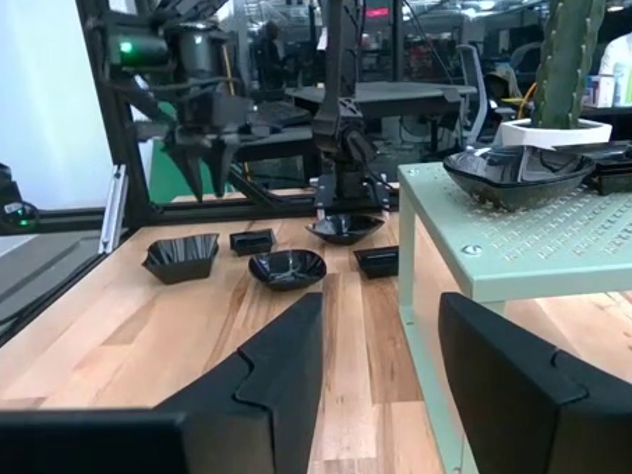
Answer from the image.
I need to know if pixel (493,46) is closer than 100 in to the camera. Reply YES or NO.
NO
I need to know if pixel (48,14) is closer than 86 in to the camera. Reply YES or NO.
NO
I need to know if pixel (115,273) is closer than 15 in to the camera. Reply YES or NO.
NO
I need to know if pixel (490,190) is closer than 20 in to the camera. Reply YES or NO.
YES
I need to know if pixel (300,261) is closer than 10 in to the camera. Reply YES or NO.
NO
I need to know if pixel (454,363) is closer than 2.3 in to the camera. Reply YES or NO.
NO
